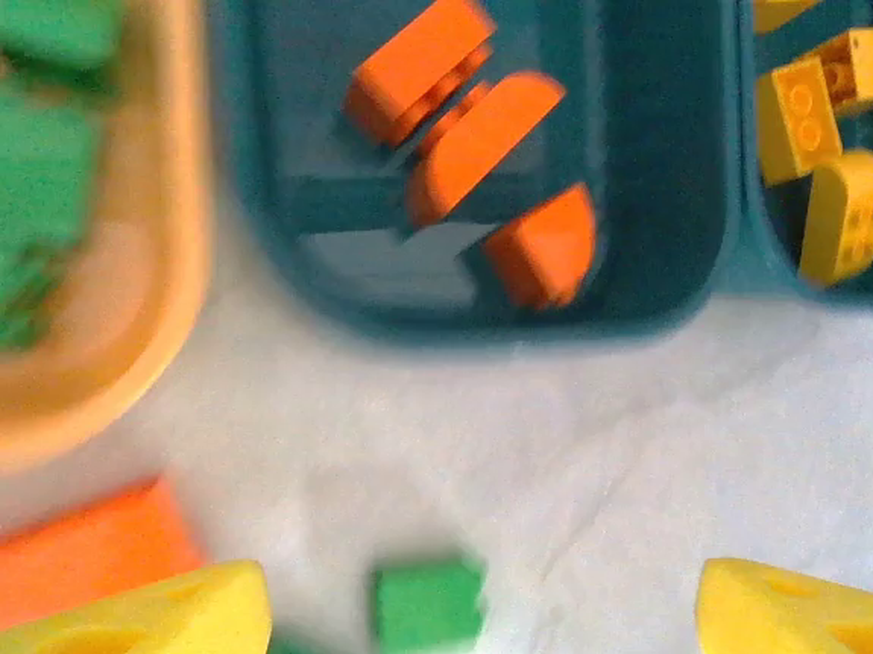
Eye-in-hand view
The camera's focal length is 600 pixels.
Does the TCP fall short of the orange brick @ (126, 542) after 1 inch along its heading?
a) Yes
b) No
a
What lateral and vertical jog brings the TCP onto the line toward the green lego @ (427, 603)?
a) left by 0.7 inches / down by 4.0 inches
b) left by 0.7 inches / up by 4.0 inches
a
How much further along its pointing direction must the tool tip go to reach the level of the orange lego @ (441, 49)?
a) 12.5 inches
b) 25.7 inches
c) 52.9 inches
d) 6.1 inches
d
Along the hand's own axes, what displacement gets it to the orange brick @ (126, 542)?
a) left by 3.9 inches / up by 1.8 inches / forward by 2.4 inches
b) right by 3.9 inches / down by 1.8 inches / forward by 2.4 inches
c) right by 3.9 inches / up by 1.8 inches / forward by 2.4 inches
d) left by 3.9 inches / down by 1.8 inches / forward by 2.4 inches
d
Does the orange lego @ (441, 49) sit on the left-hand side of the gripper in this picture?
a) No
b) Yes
b
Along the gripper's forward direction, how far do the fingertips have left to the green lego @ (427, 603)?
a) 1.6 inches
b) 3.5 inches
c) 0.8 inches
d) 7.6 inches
b
